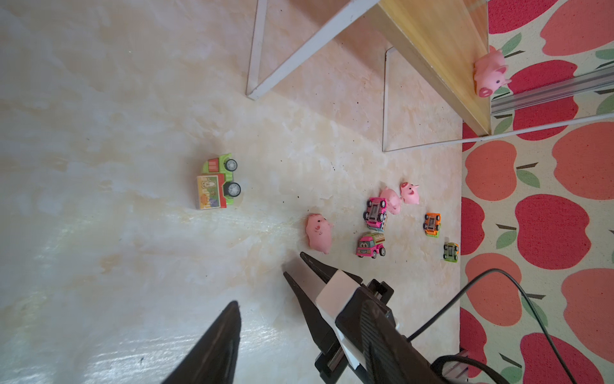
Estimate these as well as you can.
**Question:** How far from the camera would you say the pink pig at (318,227) is?
A. 28.8 cm
B. 18.9 cm
**Answer:** A. 28.8 cm

**Question:** Wider than 6 cm? I mean the pink pig at (318,227).
A. Yes
B. No
**Answer:** B. No

**Question:** So how far away from us is the pink truck at (369,247) in this picture?
A. 67.7 cm
B. 34.2 cm
**Answer:** B. 34.2 cm

**Question:** How wide does the pink truck at (369,247) measure?
A. 4.3 cm
B. 2.3 cm
C. 7.7 cm
**Answer:** A. 4.3 cm

